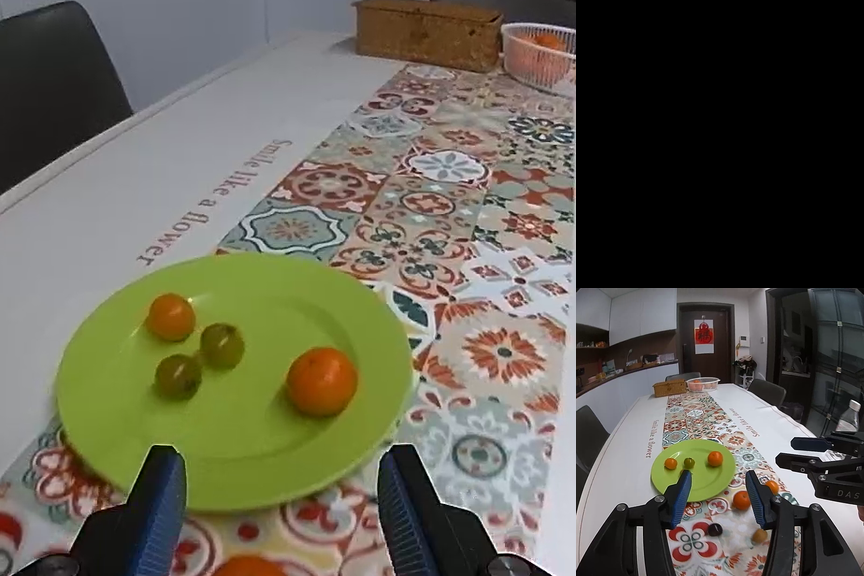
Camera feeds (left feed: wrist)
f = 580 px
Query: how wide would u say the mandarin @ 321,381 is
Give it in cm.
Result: Around 4.1 cm across.
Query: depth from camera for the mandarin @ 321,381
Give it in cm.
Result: Somewhere near 31.4 cm.
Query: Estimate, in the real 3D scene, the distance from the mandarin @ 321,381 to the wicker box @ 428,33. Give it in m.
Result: My estimate is 0.812 m.
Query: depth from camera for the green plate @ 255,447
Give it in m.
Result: Somewhere near 0.314 m.
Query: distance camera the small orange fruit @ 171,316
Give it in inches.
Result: 14.7 in, roughly.
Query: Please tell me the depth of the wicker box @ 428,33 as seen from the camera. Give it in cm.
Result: Looks like 89.9 cm.
